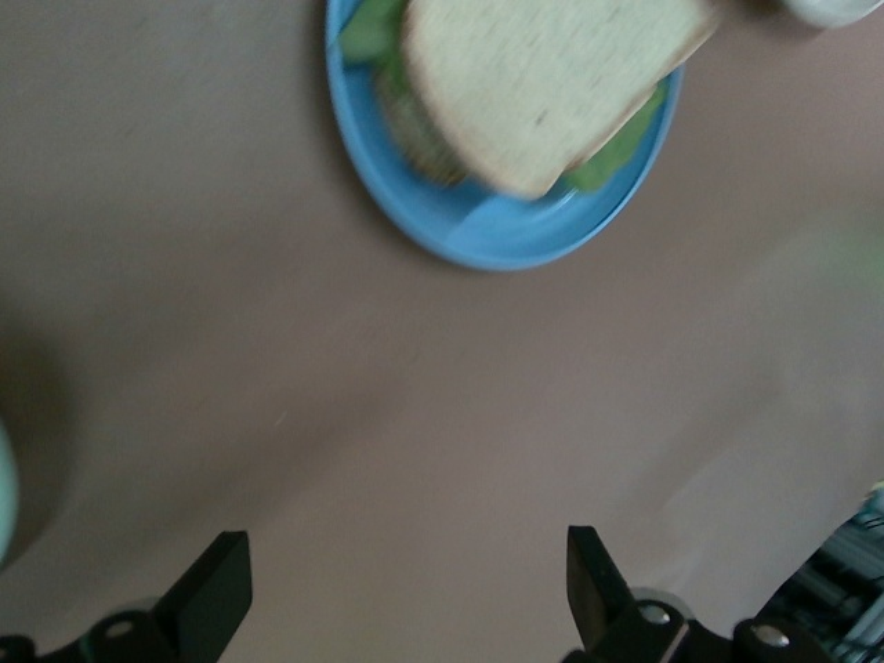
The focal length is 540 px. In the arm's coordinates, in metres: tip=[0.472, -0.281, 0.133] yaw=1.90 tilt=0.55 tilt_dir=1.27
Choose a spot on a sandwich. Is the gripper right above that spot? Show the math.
Sandwich: at (546, 76)
Where the gripper would land: (306, 363)
Offset right in the picture ≈ 0.103 m
Offset up in the picture ≈ 0.135 m
Picture right, in the arm's axes = (cos(yaw), sin(yaw)) = (cos(1.90), sin(1.90)) = (-0.323, 0.946)
Picture up, in the arm's axes = (-sin(yaw), cos(yaw)) = (-0.946, -0.323)
Move = offset right × picture right + offset up × picture up = 0.103 × (-0.323, 0.946) + 0.135 × (-0.946, -0.323) = (-0.161, 0.054) m
New position = tip + move = (0.472, -0.281) + (-0.161, 0.054) = (0.311, -0.227) m
Length of the move = √((-0.161)² + 0.054²) = 0.170 m
Lined up (within 0.02 m)? 0.170 ≥ 0.02, so no
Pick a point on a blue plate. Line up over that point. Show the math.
Blue plate: at (485, 229)
Where the gripper would land: (306, 363)
Offset right in the picture ≈ 0.102 m
Offset up in the picture ≈ 0.061 m
Picture right, in the arm's axes = (cos(yaw), sin(yaw)) = (cos(1.90), sin(1.90)) = (-0.323, 0.946)
Picture up, in the arm's axes = (-sin(yaw), cos(yaw)) = (-0.946, -0.323)
Move = offset right × picture right + offset up × picture up = 0.102 × (-0.323, 0.946) + 0.061 × (-0.946, -0.323) = (-0.091, 0.077) m
New position = tip + move = (0.472, -0.281) + (-0.091, 0.077) = (0.381, -0.204) m
Length of the move = √((-0.091)² + 0.077²) = 0.119 m
Lined up before the move (within 0.02 m)? 0.119 ≥ 0.02, so no
